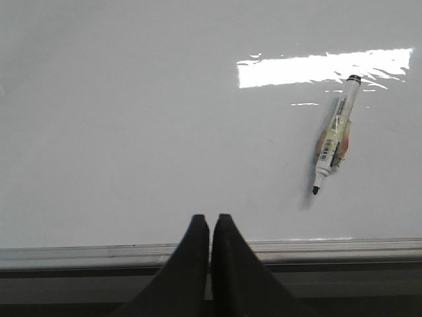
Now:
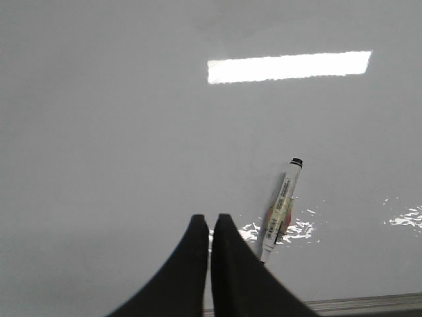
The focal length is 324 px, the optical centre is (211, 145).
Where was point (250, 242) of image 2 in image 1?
[300, 171]
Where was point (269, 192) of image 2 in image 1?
[321, 117]
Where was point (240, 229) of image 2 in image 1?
[287, 156]
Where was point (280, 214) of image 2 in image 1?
[337, 133]
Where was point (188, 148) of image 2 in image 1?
[227, 71]
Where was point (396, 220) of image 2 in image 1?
out of view
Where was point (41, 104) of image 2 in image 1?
[72, 29]
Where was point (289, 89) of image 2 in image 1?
[341, 11]
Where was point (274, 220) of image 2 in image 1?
[329, 141]
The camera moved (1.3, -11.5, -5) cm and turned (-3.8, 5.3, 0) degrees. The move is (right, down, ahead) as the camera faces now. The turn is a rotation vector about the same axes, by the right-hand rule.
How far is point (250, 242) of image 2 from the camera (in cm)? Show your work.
Match in image 1: (300, 171)
Lens distortion: small
Without the rotation = (300, 171) rotated by (3.8, -5.3, 0) degrees = (268, 149)
Disparity in y = 149 − 242 = -93 px
Pixels from centre = 149 − 145 = 4 px
Depth = (focal length × move down − pixels from centre × move ahead) / disparity = (324 × (-11.5) − 4 × (-5)) / (-93) = (-3726 − (-20)) / (-93) = -3706 / (-93) = 39.8 cm
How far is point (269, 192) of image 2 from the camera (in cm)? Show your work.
Match in image 1: (321, 117)
Lens distortion: small
Without the rotation = (321, 117) rotated by (3.8, -5.3, 0) degrees = (289, 96)
Disparity in y = 96 − 192 = -96 px
Pixels from centre = 96 − 145 = -49 px
Depth = (focal length × move down − pixels from centre × move ahead) / disparity = (324 × (-11.5) − (-49) × (-5)) / (-96) = (-3726 − 245) / (-96) = -3971 / (-96) = 41.4 cm
